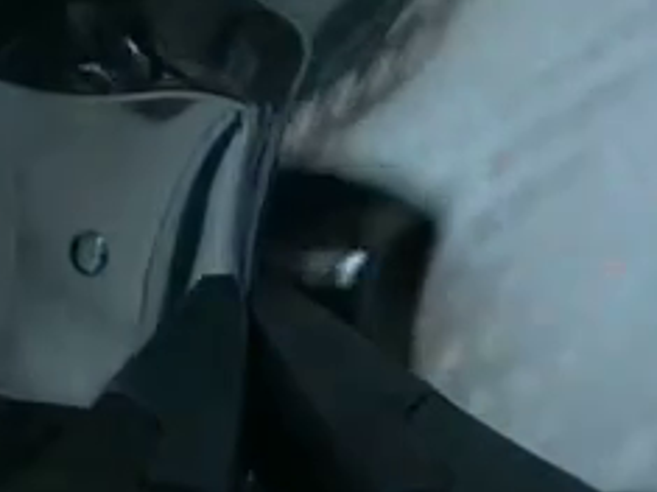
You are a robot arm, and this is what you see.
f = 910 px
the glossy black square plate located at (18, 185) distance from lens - 13 cm.
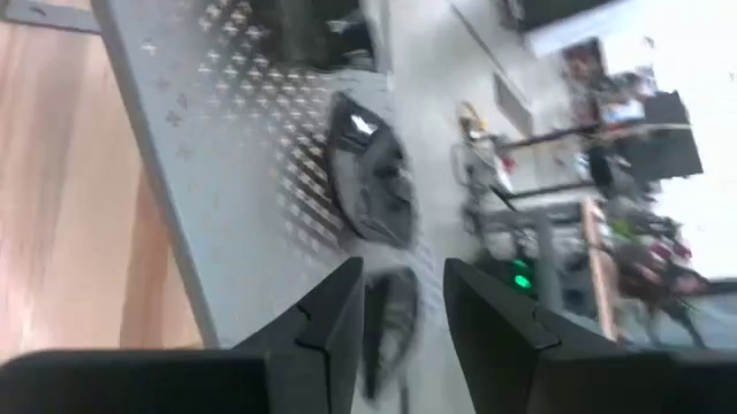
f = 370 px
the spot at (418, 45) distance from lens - 244 cm.
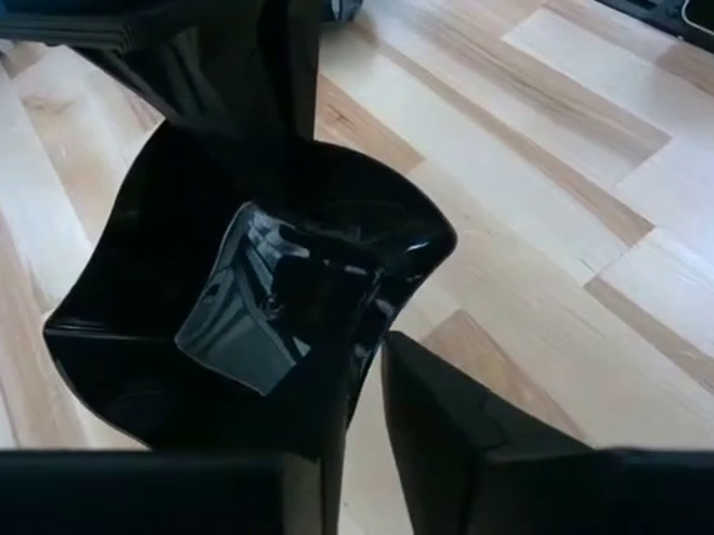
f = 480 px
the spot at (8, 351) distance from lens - 25 cm.
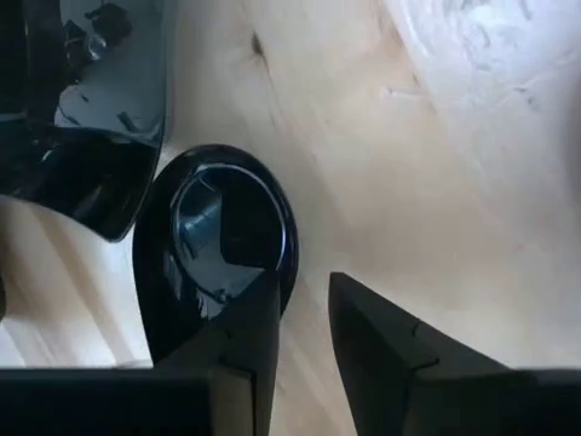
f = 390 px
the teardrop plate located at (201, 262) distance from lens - 11 cm.
